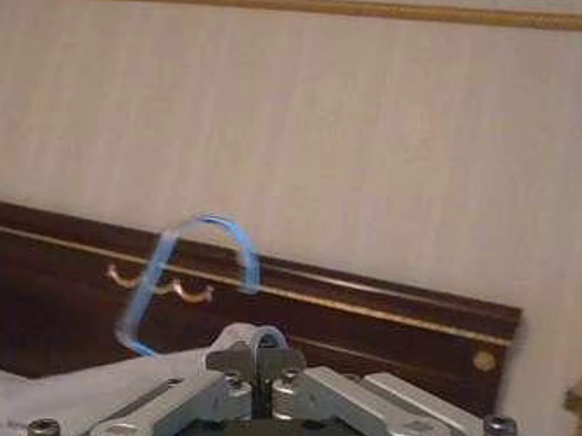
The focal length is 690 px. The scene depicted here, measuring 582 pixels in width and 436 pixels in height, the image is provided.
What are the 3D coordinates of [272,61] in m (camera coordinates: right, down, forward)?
(-0.059, -0.482, 2.096)

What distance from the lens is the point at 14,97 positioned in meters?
2.310

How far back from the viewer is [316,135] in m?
2.020

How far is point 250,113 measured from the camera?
2.082 m

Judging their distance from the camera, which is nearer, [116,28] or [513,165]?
[513,165]

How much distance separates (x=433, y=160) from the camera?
6.324 feet

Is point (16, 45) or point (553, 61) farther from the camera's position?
point (16, 45)

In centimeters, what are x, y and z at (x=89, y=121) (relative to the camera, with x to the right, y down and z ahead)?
(-67.4, -32.1, 221.6)

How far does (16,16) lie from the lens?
2.374 m

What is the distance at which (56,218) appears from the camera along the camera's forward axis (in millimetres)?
2110

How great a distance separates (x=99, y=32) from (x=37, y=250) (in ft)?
2.541

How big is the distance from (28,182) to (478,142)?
56.35 inches

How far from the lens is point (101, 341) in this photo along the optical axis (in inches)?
79.27

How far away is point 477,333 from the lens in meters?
1.767

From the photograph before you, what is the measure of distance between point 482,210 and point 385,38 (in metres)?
0.572

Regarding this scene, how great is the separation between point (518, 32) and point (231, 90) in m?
0.832

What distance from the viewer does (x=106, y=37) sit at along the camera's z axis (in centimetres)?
226.0

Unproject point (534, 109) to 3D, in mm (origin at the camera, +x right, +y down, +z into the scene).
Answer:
(640, -289, 1889)

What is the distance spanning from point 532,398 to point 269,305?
69.9 centimetres

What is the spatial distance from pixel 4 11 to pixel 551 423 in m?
2.199
